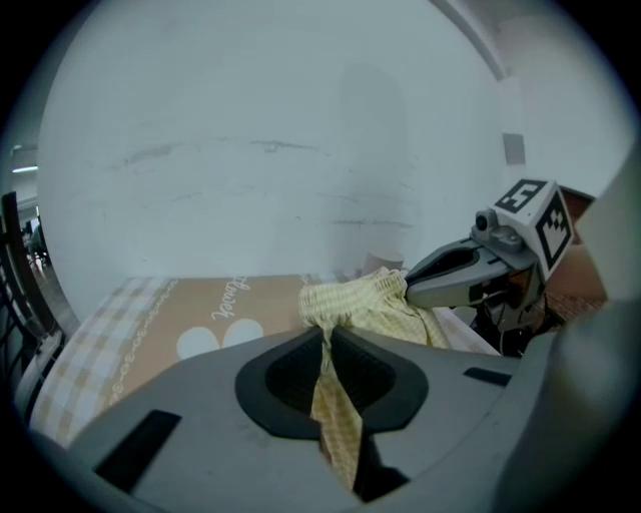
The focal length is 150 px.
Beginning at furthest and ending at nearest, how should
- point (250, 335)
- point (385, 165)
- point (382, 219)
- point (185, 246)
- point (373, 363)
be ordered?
point (382, 219) → point (385, 165) → point (185, 246) → point (250, 335) → point (373, 363)

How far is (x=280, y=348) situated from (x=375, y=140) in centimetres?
41.6

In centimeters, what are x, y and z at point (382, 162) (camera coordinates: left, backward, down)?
(-14.5, -32.4, -22.6)

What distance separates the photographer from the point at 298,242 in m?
0.34

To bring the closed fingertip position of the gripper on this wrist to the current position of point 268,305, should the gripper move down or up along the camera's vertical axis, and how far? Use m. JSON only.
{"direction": "down", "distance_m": 0.040}

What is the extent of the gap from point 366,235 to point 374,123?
28.1 centimetres

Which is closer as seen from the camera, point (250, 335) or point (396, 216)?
point (250, 335)

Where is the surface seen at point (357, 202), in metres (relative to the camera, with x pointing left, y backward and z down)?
(-0.082, -0.347, -0.124)

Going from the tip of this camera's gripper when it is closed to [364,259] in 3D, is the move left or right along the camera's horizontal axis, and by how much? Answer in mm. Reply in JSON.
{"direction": "right", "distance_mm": 108}

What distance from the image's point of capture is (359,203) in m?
0.35

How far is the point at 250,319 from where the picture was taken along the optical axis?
226 millimetres

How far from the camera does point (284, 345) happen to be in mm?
77

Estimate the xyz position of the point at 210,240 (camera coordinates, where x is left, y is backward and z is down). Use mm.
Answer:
(240, -279, -29)

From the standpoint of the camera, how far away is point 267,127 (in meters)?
0.23

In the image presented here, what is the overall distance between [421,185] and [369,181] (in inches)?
7.58

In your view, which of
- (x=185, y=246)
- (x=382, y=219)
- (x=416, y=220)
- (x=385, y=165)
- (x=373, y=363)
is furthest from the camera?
(x=416, y=220)

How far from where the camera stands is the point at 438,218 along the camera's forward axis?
1.514 feet

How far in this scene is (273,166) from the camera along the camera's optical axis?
264 mm

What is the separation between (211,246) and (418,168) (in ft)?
1.87

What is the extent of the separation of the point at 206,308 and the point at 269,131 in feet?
1.15

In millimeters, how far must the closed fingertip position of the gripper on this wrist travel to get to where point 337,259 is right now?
286

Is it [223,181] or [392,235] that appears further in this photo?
[392,235]

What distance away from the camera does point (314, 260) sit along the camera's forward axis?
14.68 inches

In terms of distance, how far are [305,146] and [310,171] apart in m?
0.05

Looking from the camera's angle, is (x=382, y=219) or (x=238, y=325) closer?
(x=238, y=325)

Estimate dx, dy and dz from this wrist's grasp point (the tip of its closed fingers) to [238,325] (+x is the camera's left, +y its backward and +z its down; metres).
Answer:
(0.142, -0.100, 0.059)

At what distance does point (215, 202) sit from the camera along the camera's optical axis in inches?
10.06
